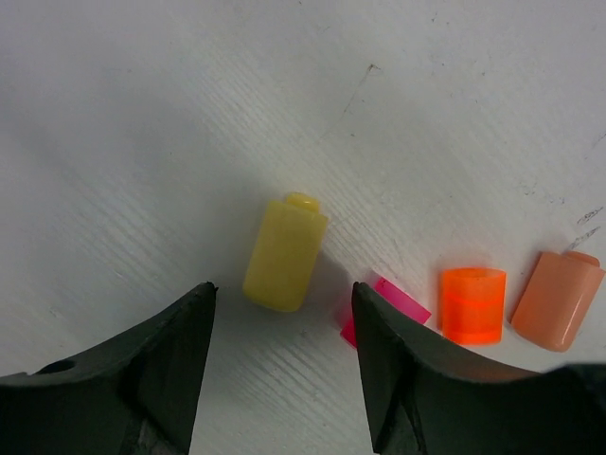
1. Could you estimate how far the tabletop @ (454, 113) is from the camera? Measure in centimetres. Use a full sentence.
The camera is separated from the tabletop @ (454, 113) by 15.5 cm.
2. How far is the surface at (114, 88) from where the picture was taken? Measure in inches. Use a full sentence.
The distance from the camera to the surface at (114, 88) is 5.4 in.
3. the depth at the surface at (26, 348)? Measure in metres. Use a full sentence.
Seen from the camera, the surface at (26, 348) lies at a depth of 0.145 m.
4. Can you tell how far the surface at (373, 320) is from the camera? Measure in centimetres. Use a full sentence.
Measured from the camera, the surface at (373, 320) is 11.2 cm away.
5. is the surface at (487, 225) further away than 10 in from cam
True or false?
false
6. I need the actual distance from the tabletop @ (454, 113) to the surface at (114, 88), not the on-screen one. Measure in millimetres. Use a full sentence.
The distance of the tabletop @ (454, 113) from the surface at (114, 88) is about 137 mm.
